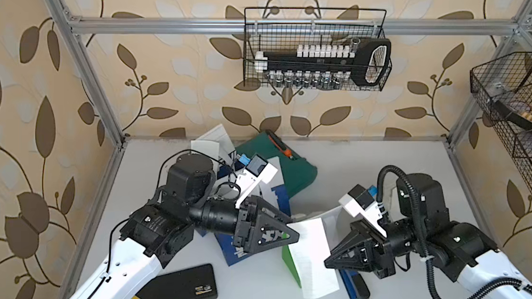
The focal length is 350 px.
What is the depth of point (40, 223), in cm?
86.6
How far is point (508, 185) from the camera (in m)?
1.01
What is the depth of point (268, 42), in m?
0.95
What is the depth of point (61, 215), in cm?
94.6
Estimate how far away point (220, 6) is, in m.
0.91
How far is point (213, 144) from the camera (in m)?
0.87
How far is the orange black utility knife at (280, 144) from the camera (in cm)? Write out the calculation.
Endpoints: (266, 130), (295, 159)
True span ≈ 13.0 cm
Span in pixels = √((295 − 266)² + (159 − 130)²) = 41 px
Depth = focal length × true span ÷ span in pixels = 350 × 13.0 ÷ 41 = 111.0 cm
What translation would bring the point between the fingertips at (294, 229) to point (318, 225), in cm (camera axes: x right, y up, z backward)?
4.1, 0.7, 0.1
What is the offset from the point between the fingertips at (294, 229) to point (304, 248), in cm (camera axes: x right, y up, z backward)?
1.9, -3.5, -1.6
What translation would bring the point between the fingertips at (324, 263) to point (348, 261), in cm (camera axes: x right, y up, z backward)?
4.3, 0.0, -0.9
